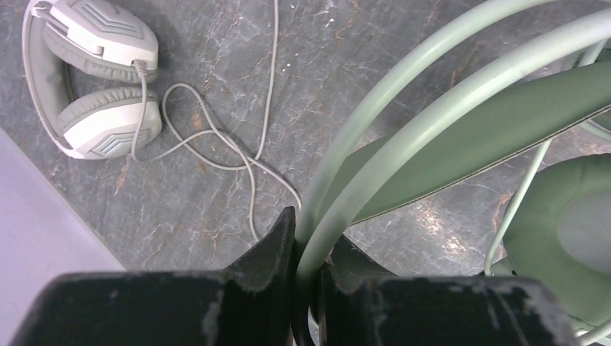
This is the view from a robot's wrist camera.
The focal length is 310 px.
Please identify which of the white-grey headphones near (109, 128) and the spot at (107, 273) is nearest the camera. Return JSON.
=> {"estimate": "spot at (107, 273)"}
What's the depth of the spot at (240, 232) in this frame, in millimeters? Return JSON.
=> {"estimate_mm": 394}
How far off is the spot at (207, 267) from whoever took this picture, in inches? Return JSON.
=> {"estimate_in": 16.8}
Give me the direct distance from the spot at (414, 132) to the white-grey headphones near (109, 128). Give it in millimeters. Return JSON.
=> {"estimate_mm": 318}
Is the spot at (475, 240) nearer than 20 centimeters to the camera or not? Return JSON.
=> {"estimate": false}
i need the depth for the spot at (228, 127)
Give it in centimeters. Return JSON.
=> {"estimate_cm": 36.4}
